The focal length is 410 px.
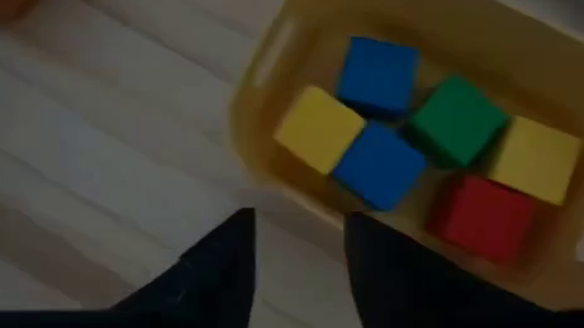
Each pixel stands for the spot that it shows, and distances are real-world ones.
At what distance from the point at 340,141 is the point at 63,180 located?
149 millimetres

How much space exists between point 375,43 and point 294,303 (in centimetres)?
13.1

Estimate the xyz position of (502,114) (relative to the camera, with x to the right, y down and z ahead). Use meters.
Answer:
(0.091, -0.022, 0.185)

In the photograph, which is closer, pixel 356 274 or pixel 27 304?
pixel 356 274

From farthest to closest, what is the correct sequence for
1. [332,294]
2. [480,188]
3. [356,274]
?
[332,294]
[480,188]
[356,274]

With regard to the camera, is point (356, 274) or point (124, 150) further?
point (124, 150)

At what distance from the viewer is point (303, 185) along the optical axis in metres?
0.201

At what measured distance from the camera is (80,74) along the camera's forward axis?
22.0 cm

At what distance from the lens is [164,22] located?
223 mm

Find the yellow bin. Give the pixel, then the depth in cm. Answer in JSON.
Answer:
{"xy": [288, 39], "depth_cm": 17.6}

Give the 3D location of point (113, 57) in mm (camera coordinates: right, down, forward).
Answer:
(-99, -59, 221)

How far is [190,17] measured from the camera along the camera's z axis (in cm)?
22.3

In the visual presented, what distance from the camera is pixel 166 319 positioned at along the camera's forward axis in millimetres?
43

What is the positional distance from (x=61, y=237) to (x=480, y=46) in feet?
0.739

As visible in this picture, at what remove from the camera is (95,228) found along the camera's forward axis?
21.3 centimetres

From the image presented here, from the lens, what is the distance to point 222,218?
21.3 cm

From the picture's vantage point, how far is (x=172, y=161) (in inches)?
8.50

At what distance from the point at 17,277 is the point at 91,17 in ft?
0.485
